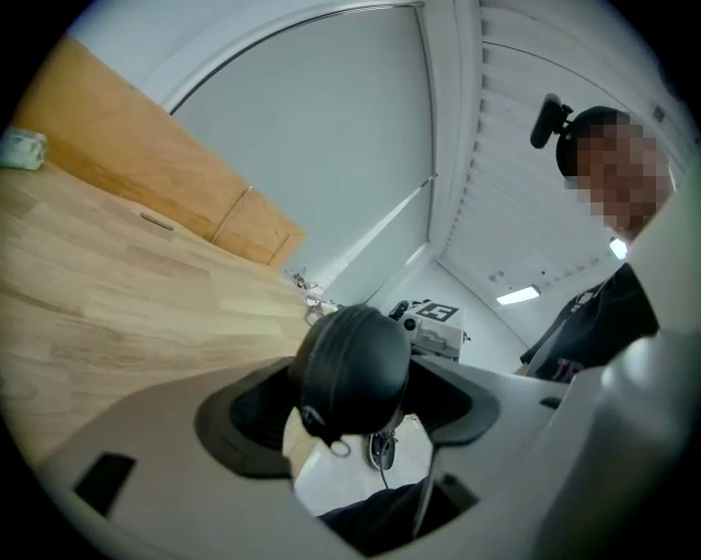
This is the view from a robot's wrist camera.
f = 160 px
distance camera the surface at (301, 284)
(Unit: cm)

139 cm

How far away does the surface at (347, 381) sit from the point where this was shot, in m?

0.07 m

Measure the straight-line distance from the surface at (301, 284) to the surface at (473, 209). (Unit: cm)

253 cm

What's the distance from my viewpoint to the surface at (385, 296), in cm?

339 cm

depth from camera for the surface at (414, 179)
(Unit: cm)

159 cm

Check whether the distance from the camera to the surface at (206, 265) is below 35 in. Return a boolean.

true

